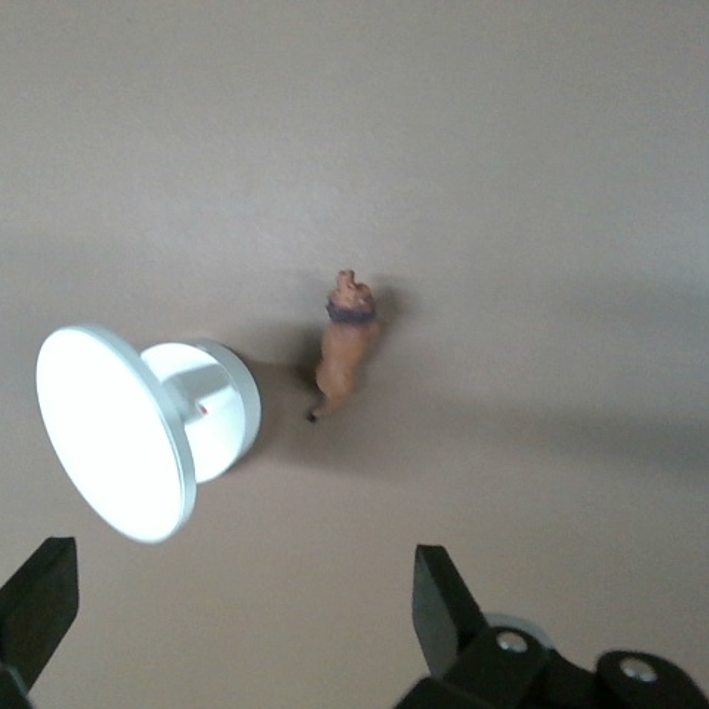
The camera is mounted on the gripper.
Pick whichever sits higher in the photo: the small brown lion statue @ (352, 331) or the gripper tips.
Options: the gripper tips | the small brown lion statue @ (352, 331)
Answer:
the small brown lion statue @ (352, 331)
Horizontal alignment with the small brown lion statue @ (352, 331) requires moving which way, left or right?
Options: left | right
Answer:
right
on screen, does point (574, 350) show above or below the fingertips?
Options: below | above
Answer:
above
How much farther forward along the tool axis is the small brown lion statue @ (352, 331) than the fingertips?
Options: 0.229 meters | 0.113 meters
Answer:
0.229 meters
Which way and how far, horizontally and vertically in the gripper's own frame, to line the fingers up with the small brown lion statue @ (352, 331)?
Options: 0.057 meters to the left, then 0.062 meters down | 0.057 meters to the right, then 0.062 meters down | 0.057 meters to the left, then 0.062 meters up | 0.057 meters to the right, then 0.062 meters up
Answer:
0.057 meters to the right, then 0.062 meters up
